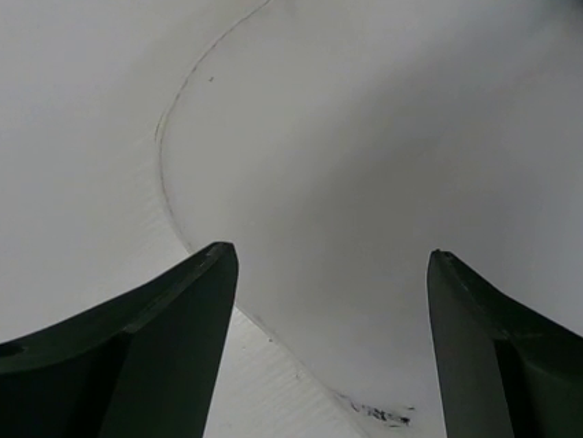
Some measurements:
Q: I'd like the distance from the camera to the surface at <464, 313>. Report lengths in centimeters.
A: 9.7 cm
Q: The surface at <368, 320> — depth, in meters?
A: 0.222 m
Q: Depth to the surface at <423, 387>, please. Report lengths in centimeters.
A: 22.0 cm
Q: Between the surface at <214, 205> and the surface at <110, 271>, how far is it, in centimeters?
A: 12.8 cm
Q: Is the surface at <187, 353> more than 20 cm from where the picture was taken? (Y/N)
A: N
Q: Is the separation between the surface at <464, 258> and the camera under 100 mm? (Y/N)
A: N
